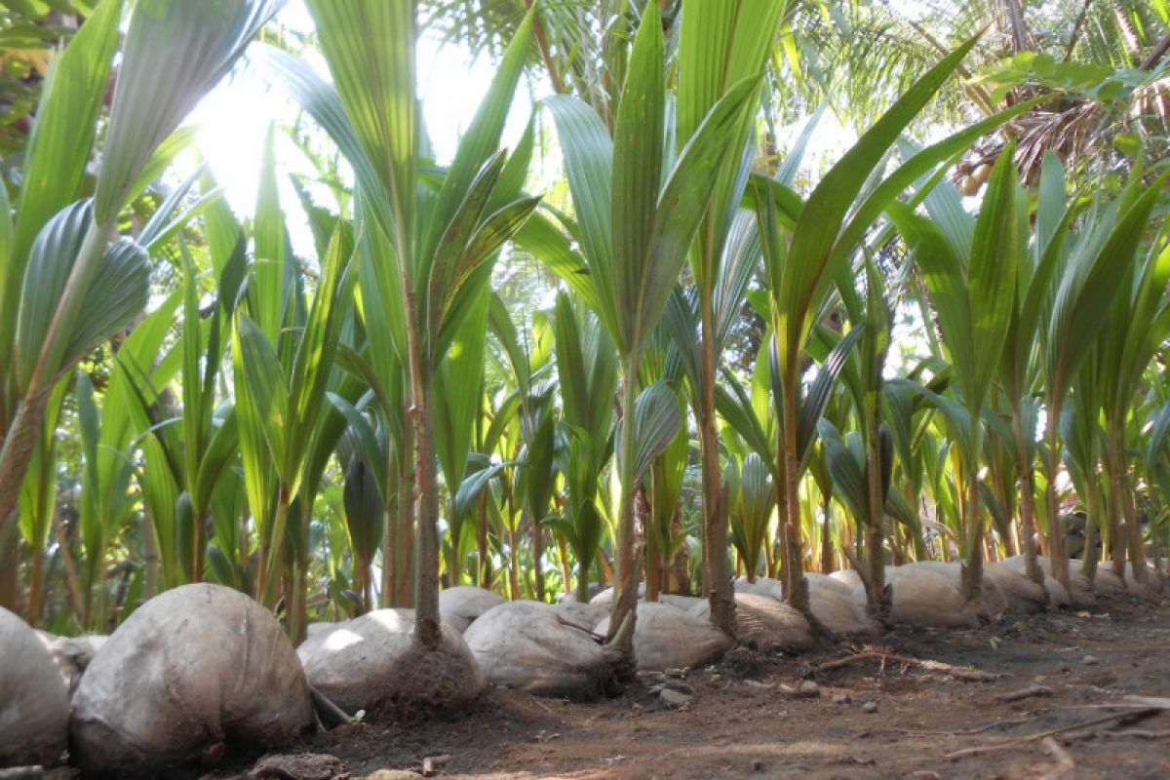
Operator: Before I go further, how long is the coconut seedling seen at (829, 263)? Answer in a sentence.
Robot: The estimated length of the coconut seedling seen at (829, 263) is 86 cm.
Operator: Do you think the coconut husk seen at (388, 666) or the coconut seedling seen at (829, 263) is closer to the camera? Answer in a sentence.
Robot: In the comparison between the coconut husk seen at (388, 666) and the coconut seedling seen at (829, 263), the closer to the camera is the coconut husk.
Operator: dist the twig on ground seen at (911, 662) to the coconut husk seen at (388, 666)? Answer in a sentence.
Robot: The distance from the twig on ground seen at (911, 662) to the coconut husk seen at (388, 666) is 77 cm.
